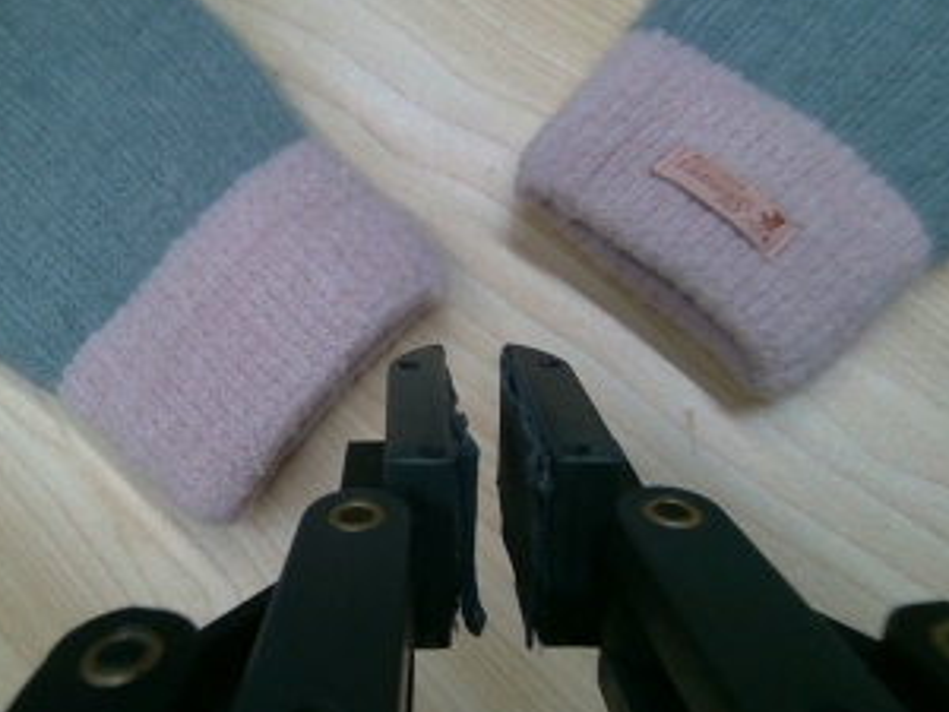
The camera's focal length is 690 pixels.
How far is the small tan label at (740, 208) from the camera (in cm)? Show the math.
Actual size ≈ 3.1 cm
Opposite edges: (668, 153), (786, 244)
Size in pixels = sqrt((786 - 668)^2 + (244 - 153)^2) = 149 px
Distance from the camera = focal length * actual size / size in pixels = 690 * 3.1 / 149 = 14.4 cm
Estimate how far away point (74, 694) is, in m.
0.053
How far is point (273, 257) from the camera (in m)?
0.154
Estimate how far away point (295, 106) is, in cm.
17.9
